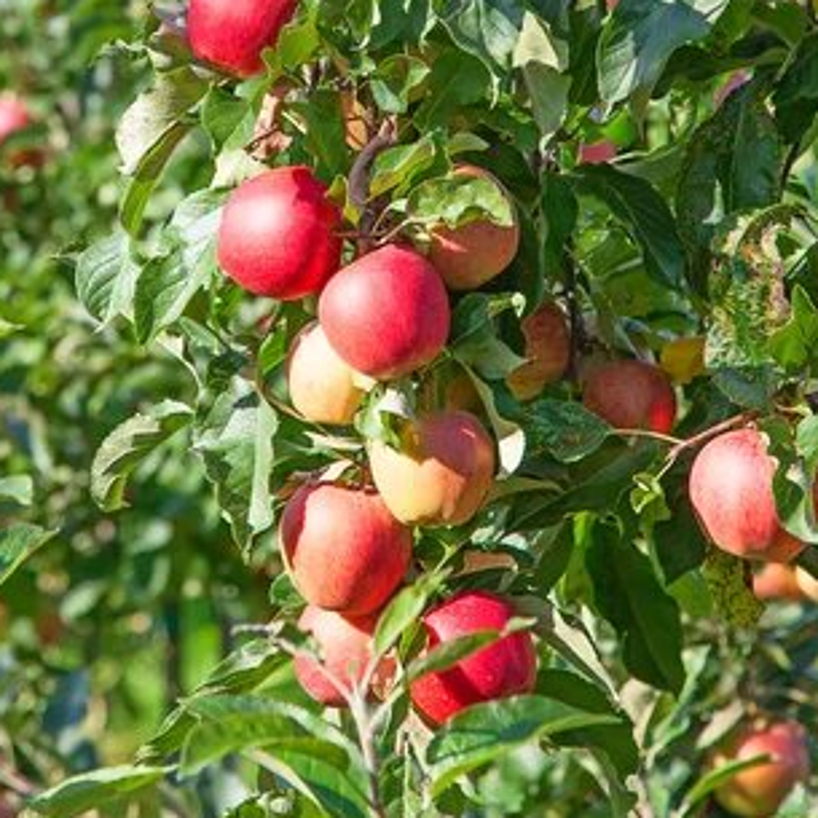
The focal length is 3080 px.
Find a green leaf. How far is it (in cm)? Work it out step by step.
Position in the image: (728, 170)
Opposite edges: (695, 285), (763, 84)
Size in pixels = √((763 − 695)² + (285 − 84)²) = 212 px
Real size ≈ 10.3 cm
Distance from the camera = focal length × real size / size in pixels = 3080 × 10.3 / 212 = 149.6 cm
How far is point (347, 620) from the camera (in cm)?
143.2
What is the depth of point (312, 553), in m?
1.392
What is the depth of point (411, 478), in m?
1.365
